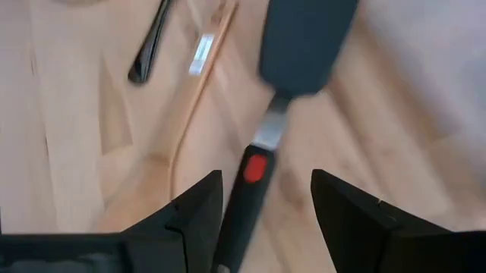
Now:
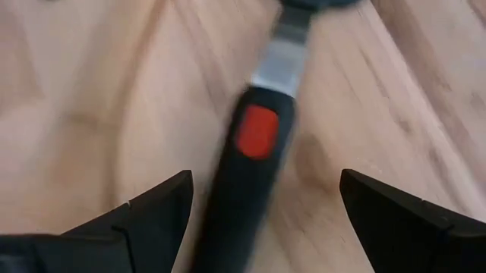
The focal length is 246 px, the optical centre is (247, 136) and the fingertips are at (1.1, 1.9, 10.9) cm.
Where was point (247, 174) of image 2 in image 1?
[250, 191]
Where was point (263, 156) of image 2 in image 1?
[259, 182]
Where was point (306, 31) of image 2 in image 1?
[285, 112]
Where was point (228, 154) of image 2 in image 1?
[238, 183]
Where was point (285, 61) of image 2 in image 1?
[272, 128]
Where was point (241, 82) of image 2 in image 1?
[249, 138]
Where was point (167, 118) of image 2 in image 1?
[204, 158]
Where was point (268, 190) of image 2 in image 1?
[262, 201]
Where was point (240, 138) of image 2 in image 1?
[246, 172]
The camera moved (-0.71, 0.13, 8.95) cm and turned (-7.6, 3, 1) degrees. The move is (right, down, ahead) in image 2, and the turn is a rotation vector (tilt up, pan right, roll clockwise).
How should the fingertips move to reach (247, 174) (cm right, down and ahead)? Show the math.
Match in image 1: (250, 191)
Lens distortion: small
With the camera's turn undone = (250, 191) rotated by (7.6, -3, -1) degrees = (238, 158)
Disparity in y = 158 - 174 = -16 px
Pixels from centre = 158 - 136 = 22 px
Depth = (focal length * move down - pixels from centre * move ahead) / disparity = (246 * 0.13 - 22 * 8.95) / (-16) = (31.98 - 196.9) / (-16) = -164.92 / (-16) = 10.3 cm
Right of the camera = (x - centre x) * depth / focal length = (247 - 247) * 10.3 / 246 = 0.0 cm
Down from the camera = (y - centre y) * depth / focal length = (174 - 136) * 10.3 / 246 = 1.6 cm
Offset = (right, down, depth) - fingertips = (0.0, 1.6, 10.3) - (1.1, 1.9, 10.9) = (-1.1, -0.3, -0.6) cm
Is that point where the fingertips would close? yes
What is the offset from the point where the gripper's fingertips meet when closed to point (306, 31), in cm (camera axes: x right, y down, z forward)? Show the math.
Match in image 1: (285, 112)
Lens distortion: small
With the camera's turn undone = (285, 112) rotated by (7.6, -3, -1) degrees = (272, 78)
Disparity in y = 78 - 31 = 47 px
Pixels from centre = 78 - 136 = -58 px
Depth = (focal length * move down - pixels from centre * move ahead) / disparity = (246 * 0.13 - (-58) * 8.95) / 47 = (31.98 - (-519.1)) / 47 = 551.08 / 47 = 11.7 cm
Right of the camera = (x - centre x) * depth / focal length = (306 - 247) * 11.7 / 246 = 2.8 cm
Down from the camera = (y - centre y) * depth / focal length = (31 - 136) * 11.7 / 246 = -5.0 cm
Offset = (right, down, depth) - fingertips = (2.8, -5.0, 11.7) - (1.1, 1.9, 10.9) = (1.7, -6.9, 0.8) cm
Is that point where the fingertips would close? no
